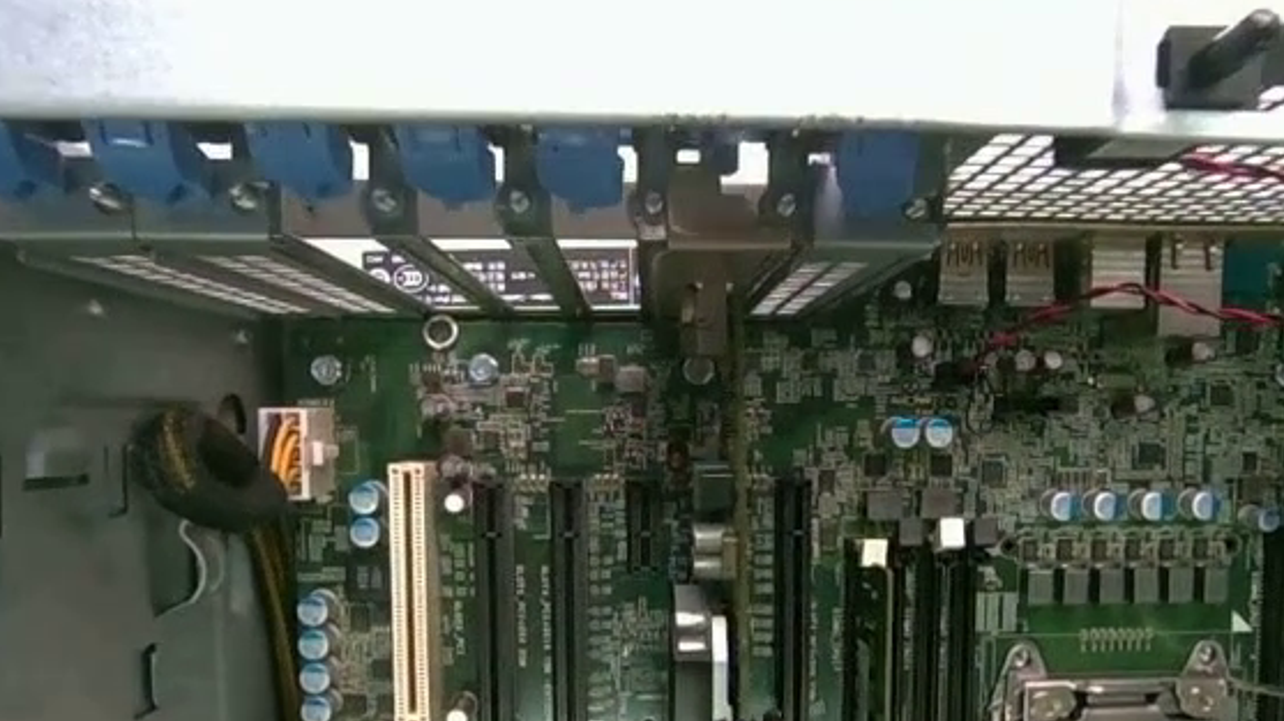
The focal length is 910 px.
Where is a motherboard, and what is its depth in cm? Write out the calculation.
Pixel: (934, 549)
Edge pixels: (297, 559), (1267, 596)
Apparent span = √((1267 − 297)² + (596 − 559)²) = 971 px
Real span ≈ 27.7 cm
Depth = focal length × real span ÷ apparent span = 910 × 27.7 ÷ 971 = 26.0 cm
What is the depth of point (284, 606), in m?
0.244
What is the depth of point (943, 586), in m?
0.254
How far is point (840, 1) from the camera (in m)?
0.098
